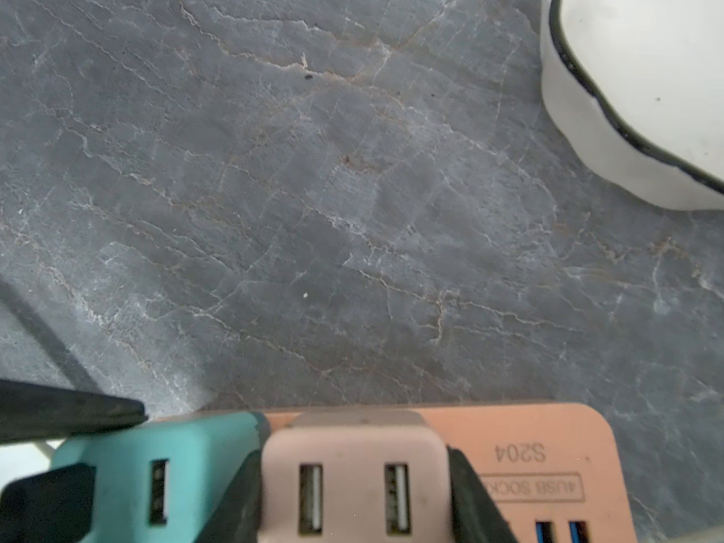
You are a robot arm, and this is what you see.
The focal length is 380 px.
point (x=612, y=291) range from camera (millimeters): 154
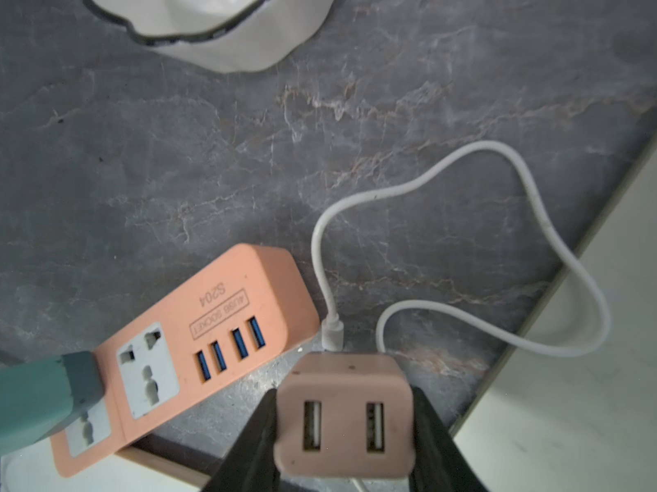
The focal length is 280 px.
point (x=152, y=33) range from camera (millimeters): 118
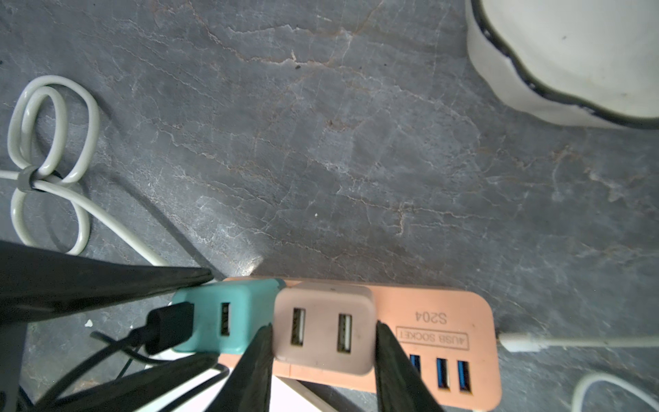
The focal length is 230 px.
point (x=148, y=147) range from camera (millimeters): 201
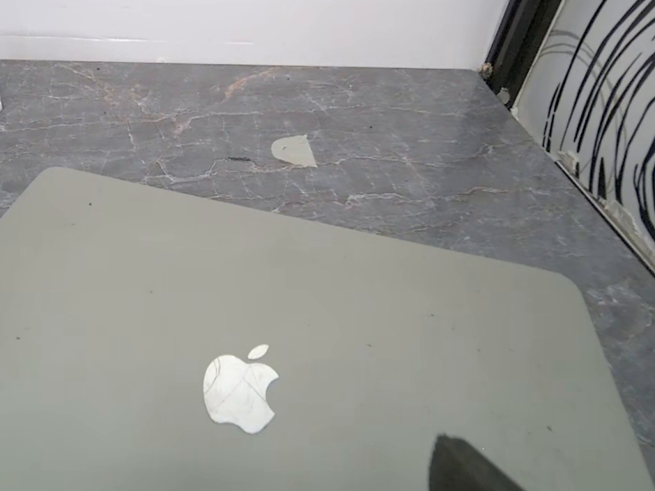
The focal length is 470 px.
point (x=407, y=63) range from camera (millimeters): 508
